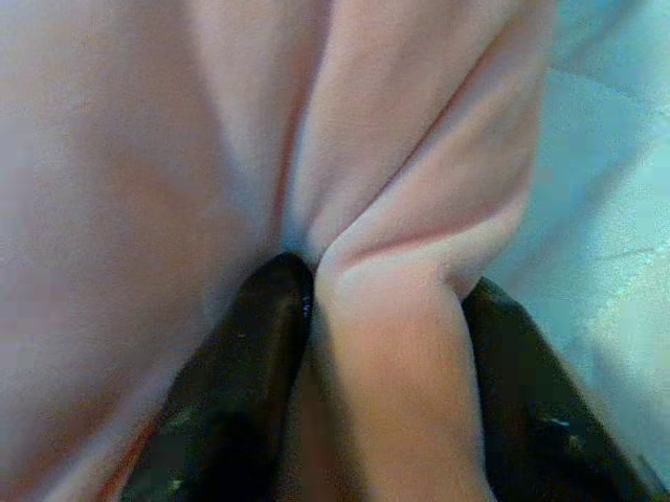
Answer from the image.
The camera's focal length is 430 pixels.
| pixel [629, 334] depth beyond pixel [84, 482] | 29 mm |
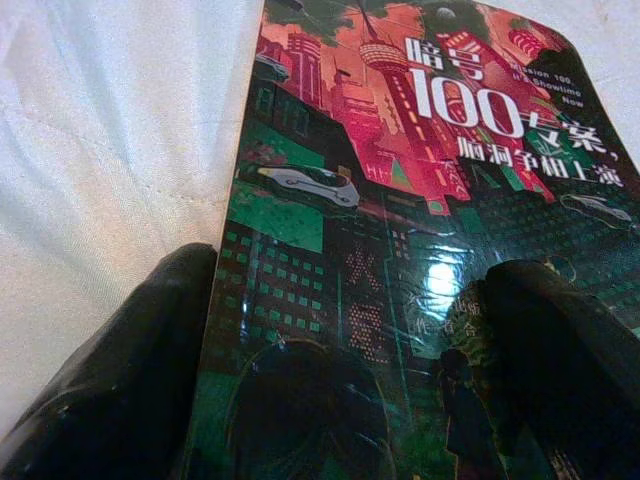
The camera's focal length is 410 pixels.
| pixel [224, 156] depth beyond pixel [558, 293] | 40 mm |
